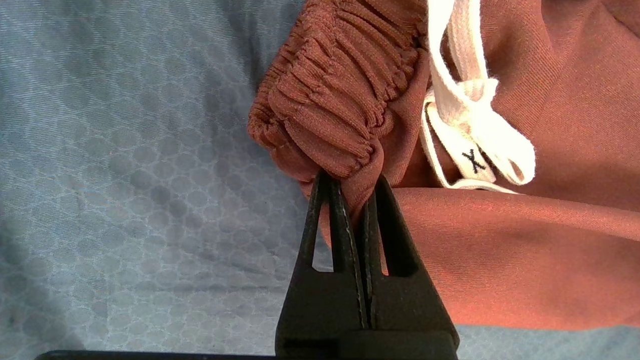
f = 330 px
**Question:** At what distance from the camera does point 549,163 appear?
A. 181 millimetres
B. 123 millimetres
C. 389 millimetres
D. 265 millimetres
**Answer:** A

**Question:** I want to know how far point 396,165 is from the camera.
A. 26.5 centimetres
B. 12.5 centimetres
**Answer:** B

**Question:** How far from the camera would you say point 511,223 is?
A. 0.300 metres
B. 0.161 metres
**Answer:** B

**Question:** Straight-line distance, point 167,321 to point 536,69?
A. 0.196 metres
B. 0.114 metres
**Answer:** A

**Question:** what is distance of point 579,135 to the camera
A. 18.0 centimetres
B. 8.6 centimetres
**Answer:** A

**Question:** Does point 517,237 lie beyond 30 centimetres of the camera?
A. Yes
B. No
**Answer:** B

